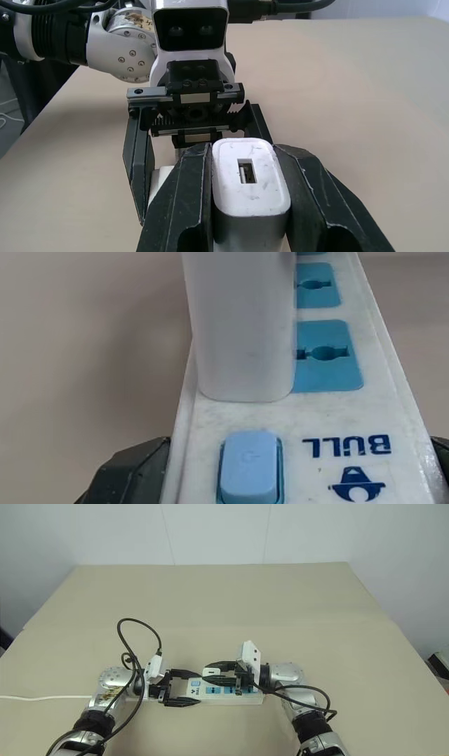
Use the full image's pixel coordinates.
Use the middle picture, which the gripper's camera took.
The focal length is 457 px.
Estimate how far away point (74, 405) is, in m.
0.157
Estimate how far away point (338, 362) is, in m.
0.119
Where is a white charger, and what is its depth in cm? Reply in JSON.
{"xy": [236, 281], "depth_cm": 8.6}
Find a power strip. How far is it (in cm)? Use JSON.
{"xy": [345, 489], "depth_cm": 8.8}
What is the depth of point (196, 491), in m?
0.090
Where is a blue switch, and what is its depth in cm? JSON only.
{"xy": [250, 471], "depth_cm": 8.9}
